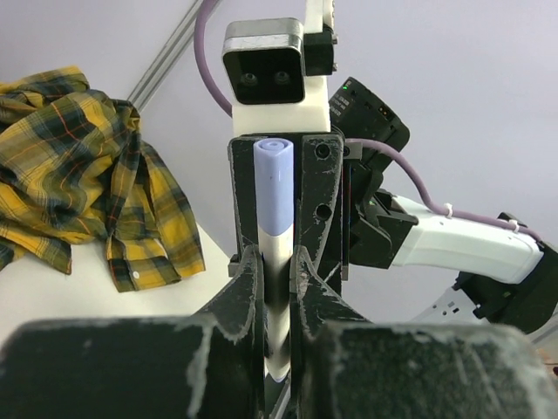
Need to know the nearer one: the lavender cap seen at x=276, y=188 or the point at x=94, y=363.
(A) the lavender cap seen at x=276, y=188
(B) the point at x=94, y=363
(B) the point at x=94, y=363
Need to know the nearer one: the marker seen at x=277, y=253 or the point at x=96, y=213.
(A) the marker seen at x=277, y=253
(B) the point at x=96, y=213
(A) the marker seen at x=277, y=253
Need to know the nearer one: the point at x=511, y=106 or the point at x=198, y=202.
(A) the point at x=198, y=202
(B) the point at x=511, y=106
(B) the point at x=511, y=106
